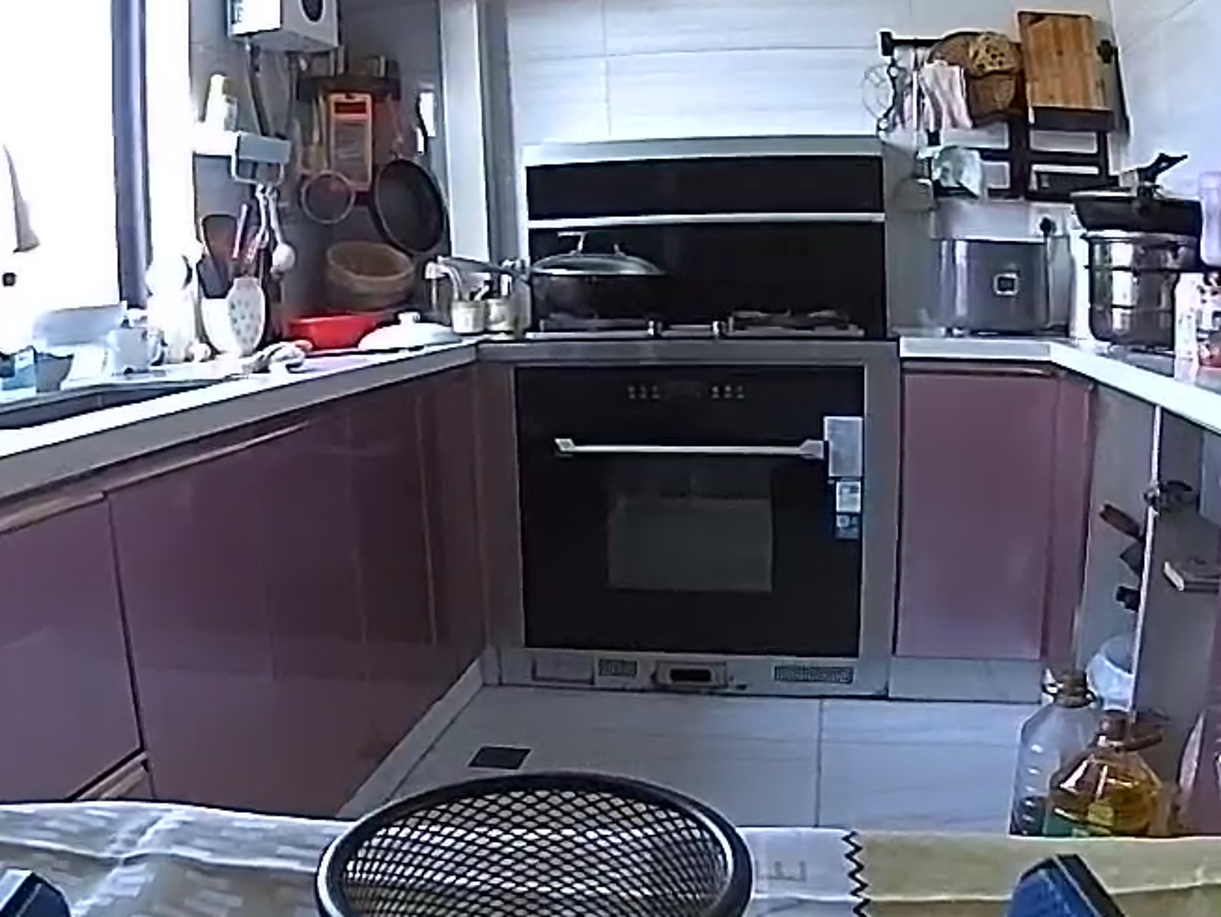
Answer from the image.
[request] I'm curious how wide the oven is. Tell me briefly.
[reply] roughly 2.7 feet
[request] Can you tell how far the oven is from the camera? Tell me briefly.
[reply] Its depth is about 8.1 feet.
